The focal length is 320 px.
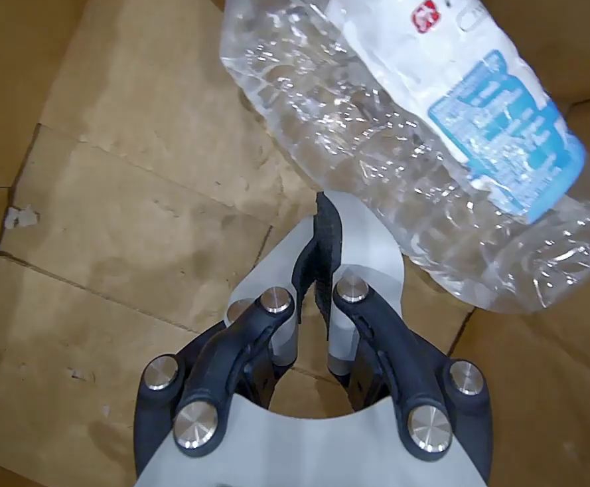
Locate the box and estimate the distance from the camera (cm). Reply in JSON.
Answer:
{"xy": [118, 189], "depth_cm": 14.3}

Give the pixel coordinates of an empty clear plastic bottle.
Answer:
[399, 121]

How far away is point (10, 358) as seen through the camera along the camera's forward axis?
15.7 cm

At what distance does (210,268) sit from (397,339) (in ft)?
0.328

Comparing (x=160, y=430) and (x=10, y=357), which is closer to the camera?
(x=160, y=430)

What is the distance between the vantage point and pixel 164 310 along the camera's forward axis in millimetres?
154

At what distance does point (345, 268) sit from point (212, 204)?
78mm

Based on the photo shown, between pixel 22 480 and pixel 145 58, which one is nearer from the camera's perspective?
pixel 145 58

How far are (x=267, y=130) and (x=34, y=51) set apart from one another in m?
0.091

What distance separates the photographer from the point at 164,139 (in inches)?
5.50

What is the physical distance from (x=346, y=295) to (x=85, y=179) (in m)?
0.125

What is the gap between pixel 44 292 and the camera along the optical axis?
5.96 inches

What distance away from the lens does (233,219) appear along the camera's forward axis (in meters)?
0.147

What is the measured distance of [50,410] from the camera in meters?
0.162

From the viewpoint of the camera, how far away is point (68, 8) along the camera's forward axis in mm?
124

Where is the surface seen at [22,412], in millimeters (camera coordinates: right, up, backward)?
(-128, -79, -162)

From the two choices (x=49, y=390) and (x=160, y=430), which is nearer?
(x=160, y=430)

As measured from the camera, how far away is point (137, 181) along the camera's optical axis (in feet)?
0.468

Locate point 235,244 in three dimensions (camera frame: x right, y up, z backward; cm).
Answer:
(-2.9, -0.2, -14.9)
